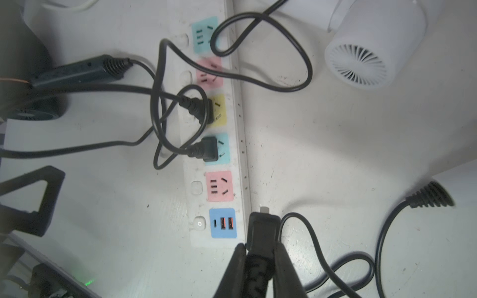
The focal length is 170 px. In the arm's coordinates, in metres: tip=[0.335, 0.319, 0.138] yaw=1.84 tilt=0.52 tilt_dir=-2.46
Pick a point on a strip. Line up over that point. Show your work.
Strip: pixel (199, 167)
Going straight down, the gripper lands at: (255, 250)
Error right in the image ≈ -0.089 m
Error up in the image ≈ 0.036 m
Image right, in the arm's axes = (cos(yaw), sin(yaw)) = (cos(1.84), sin(1.84)) = (-0.266, 0.964)
Image up, in the arm's axes = (-sin(yaw), cos(yaw)) = (-0.964, -0.266)
Move = error right × image right + error up × image up = -0.089 × (-0.266, 0.964) + 0.036 × (-0.964, -0.266) = (-0.011, -0.095) m
Target = tip + move = (0.335, 0.319) + (-0.011, -0.095) = (0.324, 0.224) m
Length of the move = √((-0.011)² + (-0.095)²) = 0.096 m
Already lined up (within 0.02 m)? 0.096 ≥ 0.02, so no
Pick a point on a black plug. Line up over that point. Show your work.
Black plug: pixel (263, 226)
Going straight down, the gripper lands at: (255, 250)
Error right in the image ≈ 0.005 m
Error up in the image ≈ 0.013 m
Image right, in the arm's axes = (cos(yaw), sin(yaw)) = (cos(1.84), sin(1.84)) = (-0.266, 0.964)
Image up, in the arm's axes = (-sin(yaw), cos(yaw)) = (-0.964, -0.266)
Move = error right × image right + error up × image up = 0.005 × (-0.266, 0.964) + 0.013 × (-0.964, -0.266) = (-0.014, 0.001) m
Target = tip + move = (0.335, 0.319) + (-0.014, 0.001) = (0.321, 0.320) m
Length of the move = √((-0.014)² + 0.001²) = 0.014 m
Already lined up (within 0.02 m)? 0.014 < 0.02, so yes
